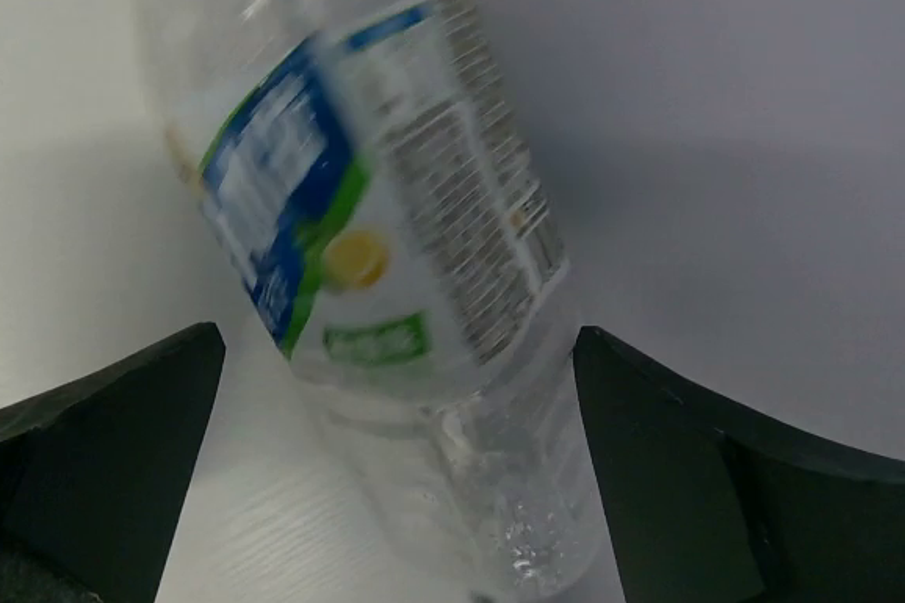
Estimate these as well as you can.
How far off is the bottle located at (374, 235) from the hand's fingertips in metres? Leave out the unit. -> 0.048
